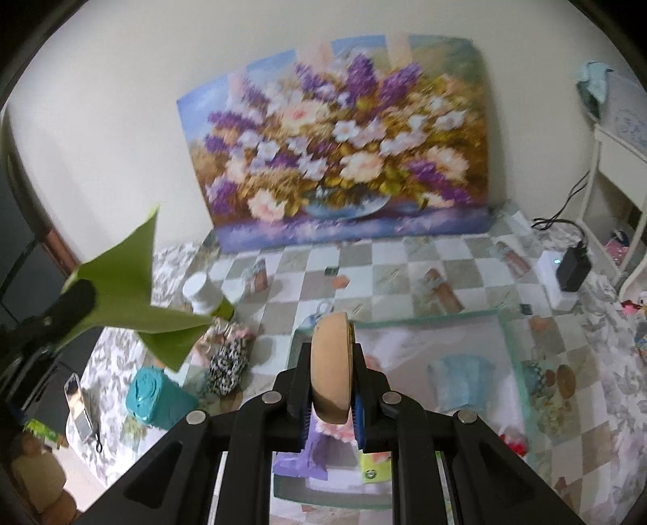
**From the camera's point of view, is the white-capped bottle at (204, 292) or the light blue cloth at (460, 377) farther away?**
white-capped bottle

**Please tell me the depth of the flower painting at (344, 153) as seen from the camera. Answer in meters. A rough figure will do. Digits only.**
0.39

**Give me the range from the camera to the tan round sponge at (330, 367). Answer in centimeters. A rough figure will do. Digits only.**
9

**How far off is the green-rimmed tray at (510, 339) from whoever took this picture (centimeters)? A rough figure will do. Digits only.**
25

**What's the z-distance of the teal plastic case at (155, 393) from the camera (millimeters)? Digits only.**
244

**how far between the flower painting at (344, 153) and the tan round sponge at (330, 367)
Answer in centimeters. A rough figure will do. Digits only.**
40

